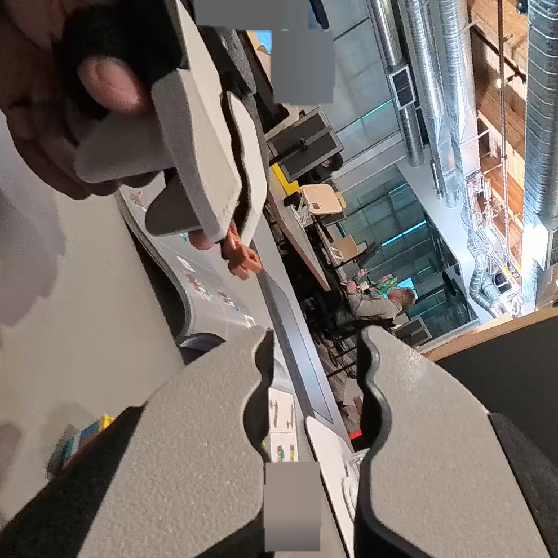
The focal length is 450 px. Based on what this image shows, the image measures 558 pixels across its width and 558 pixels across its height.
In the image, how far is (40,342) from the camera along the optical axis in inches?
8.49

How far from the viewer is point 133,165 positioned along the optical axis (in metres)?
0.179

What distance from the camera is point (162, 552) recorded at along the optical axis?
2.42 inches

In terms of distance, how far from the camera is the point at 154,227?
0.729 ft

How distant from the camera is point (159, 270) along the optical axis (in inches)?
14.90

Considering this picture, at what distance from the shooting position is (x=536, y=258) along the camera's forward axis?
463.7 centimetres

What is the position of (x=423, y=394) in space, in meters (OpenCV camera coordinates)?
(0.032, 0.026, 0.095)

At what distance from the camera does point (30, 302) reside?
0.741 ft

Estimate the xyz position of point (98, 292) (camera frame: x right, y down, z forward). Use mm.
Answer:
(-106, 12, 282)

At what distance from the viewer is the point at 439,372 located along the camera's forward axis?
4.03 inches

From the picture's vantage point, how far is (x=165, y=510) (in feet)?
0.224

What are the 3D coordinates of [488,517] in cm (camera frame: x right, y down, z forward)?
(3.4, 3.8, 6.4)
